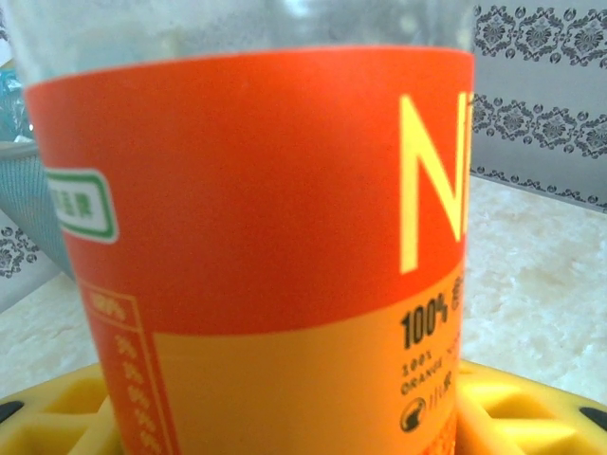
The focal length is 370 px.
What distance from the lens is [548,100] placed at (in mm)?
561

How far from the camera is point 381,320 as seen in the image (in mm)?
48

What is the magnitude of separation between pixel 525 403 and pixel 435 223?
4.6 centimetres

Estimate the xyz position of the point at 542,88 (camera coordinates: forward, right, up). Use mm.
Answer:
(556, 371, 214)

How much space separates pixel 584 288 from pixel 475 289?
5.00 inches

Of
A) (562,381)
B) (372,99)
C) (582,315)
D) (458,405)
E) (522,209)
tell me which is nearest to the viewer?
(372,99)

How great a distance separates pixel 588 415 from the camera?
0.061 m

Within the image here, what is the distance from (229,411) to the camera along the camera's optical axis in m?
0.048

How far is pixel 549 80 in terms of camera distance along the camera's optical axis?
0.544m

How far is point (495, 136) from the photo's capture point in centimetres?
64.3

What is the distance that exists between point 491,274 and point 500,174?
278 mm

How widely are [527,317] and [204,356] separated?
48.7 cm

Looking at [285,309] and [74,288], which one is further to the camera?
[74,288]

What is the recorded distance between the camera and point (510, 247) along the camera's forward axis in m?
0.512

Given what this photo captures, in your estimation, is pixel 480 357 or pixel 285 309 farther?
pixel 480 357

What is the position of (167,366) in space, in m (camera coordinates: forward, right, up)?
(0.049, -0.017, -0.018)

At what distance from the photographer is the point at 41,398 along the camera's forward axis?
0.213ft
